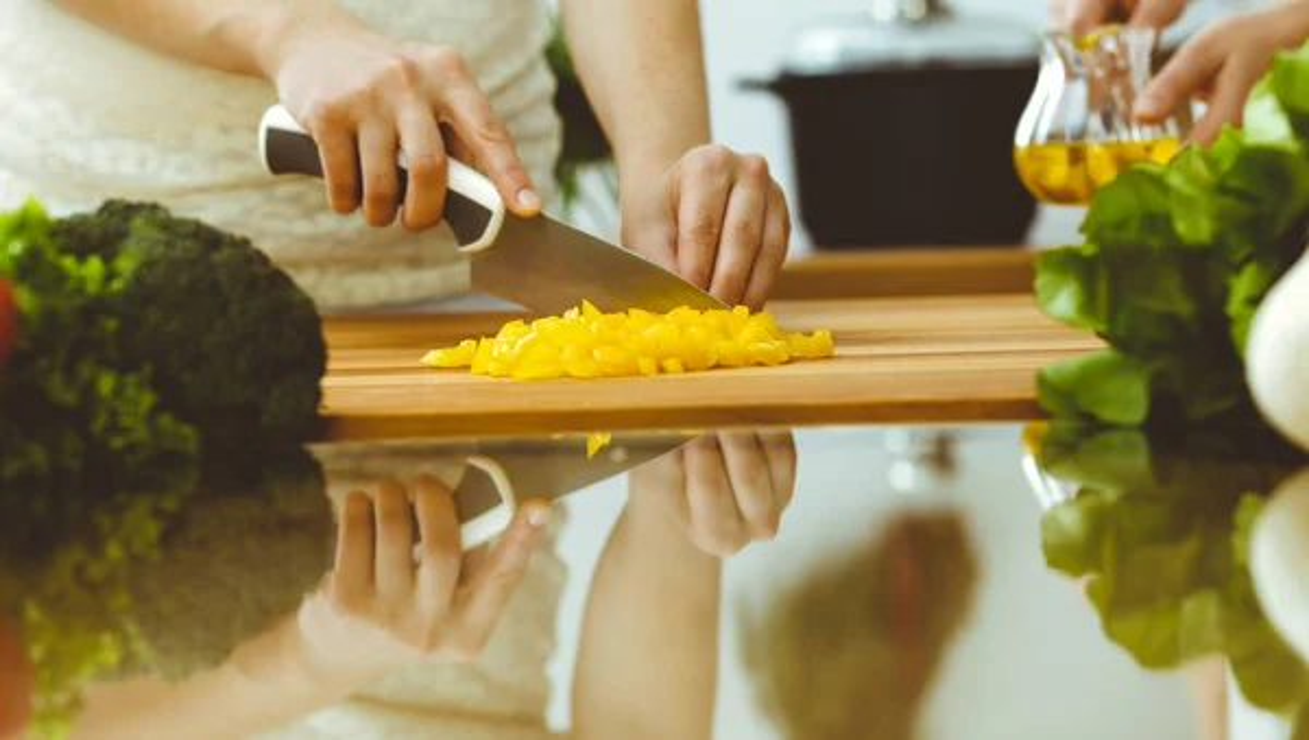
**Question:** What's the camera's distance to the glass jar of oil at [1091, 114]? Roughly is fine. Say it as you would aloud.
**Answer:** One hundred sixty-four centimetres

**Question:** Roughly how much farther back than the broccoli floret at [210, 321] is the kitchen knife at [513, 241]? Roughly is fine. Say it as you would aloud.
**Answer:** Twenty-eight centimetres

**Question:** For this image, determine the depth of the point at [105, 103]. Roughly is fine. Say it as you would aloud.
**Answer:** One hundred sixty-seven centimetres

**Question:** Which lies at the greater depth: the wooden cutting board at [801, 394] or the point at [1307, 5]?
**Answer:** The point at [1307, 5]

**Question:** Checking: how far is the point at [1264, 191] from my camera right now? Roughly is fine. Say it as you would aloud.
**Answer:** One hundred seventeen centimetres

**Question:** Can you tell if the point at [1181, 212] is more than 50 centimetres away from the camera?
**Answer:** Yes

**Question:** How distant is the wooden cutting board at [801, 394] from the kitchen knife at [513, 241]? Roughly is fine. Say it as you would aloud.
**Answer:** Twenty-six centimetres

